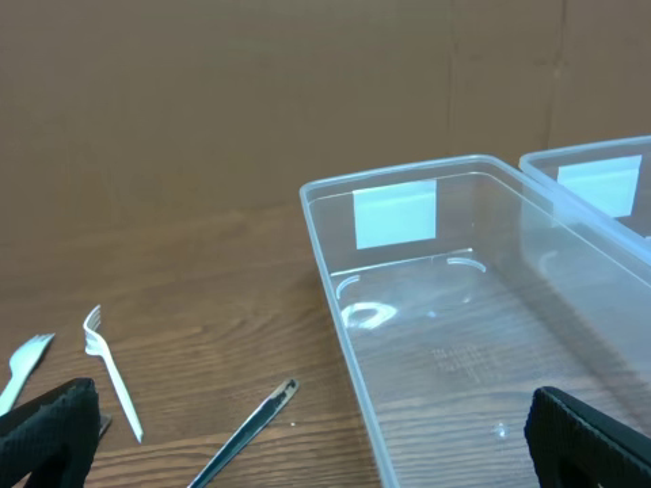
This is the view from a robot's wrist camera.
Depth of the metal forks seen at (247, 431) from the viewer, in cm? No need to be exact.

The depth is 29 centimeters.

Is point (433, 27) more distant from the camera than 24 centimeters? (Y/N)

Y

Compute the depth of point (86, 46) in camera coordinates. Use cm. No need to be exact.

It's about 50 centimeters away.

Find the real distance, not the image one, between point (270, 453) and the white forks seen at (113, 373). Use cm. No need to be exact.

I get 16 centimeters.

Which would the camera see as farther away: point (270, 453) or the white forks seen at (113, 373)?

The white forks seen at (113, 373) sits farther back.

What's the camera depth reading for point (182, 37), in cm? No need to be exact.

That's 51 centimeters.

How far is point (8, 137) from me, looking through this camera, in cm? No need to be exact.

54 centimeters or so.

